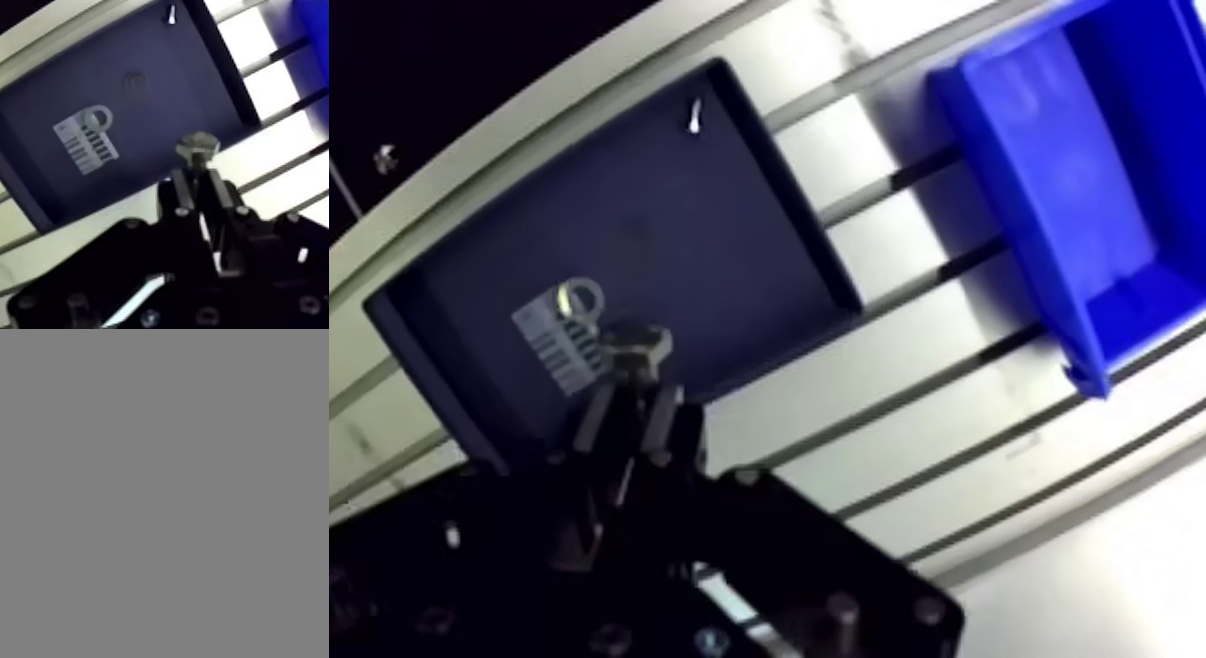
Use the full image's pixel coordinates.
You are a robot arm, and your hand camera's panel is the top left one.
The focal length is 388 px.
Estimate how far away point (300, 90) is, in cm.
30.7
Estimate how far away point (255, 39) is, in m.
0.292
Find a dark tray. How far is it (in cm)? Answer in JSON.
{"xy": [135, 65], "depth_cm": 29.7}
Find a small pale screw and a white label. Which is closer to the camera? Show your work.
Small pale screw: pixel (172, 13), depth ≈ 27.8 cm
White label: pixel (88, 137), depth ≈ 31.9 cm
Compare the depths: 27.8 < 31.9
Answer: small pale screw
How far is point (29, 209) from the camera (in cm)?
31.8
